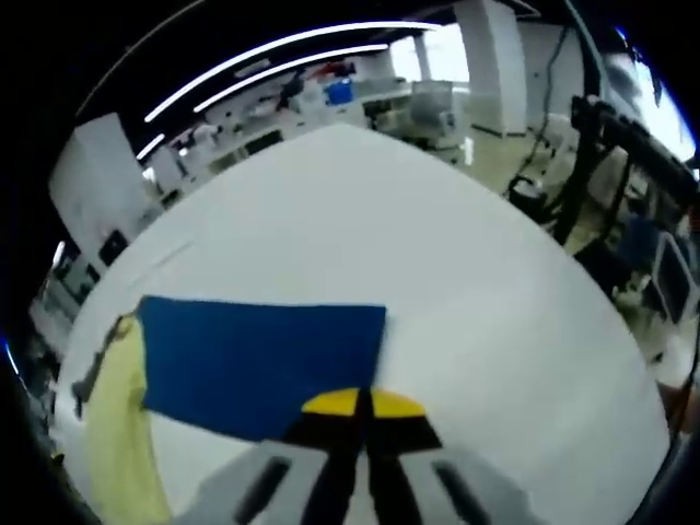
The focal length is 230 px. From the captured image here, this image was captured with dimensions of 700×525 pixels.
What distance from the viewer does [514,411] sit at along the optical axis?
0.300ft

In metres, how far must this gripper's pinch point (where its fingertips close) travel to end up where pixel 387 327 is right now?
0.04

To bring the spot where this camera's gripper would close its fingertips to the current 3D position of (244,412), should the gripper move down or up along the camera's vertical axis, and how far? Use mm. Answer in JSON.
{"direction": "down", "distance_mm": 33}

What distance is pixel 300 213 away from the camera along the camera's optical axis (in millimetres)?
283

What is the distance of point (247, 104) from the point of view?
154.12 inches

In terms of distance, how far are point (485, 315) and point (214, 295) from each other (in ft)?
0.85

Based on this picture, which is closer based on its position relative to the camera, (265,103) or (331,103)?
(331,103)

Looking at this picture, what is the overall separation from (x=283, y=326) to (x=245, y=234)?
0.19m

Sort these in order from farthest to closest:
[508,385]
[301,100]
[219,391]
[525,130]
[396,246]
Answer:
[525,130] > [301,100] > [396,246] > [219,391] > [508,385]

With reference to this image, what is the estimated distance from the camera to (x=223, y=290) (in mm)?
222

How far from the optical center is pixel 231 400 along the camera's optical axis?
132 millimetres

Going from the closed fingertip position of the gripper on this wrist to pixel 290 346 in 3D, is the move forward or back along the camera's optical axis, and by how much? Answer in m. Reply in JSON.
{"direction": "forward", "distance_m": 0.025}

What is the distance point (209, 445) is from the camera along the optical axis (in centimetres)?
11.2

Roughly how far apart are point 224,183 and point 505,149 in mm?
3167

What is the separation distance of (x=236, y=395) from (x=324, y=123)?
2.29m

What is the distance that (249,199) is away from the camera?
38.7cm

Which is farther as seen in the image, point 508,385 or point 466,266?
point 466,266

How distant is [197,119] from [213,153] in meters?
4.12

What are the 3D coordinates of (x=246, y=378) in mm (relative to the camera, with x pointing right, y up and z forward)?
(-81, -69, 142)

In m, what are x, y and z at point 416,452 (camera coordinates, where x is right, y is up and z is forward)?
(0.018, -0.054, 0.058)

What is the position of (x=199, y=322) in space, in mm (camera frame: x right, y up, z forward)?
(-166, -39, 195)

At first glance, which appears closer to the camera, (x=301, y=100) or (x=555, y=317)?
(x=555, y=317)

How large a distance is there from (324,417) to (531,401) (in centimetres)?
11.4

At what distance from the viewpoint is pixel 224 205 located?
425mm

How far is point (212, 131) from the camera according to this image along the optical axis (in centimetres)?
302.7

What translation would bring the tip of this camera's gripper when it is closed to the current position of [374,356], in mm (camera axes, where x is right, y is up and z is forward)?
(-2, 12, 6)

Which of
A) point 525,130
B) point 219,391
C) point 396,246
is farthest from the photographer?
point 525,130
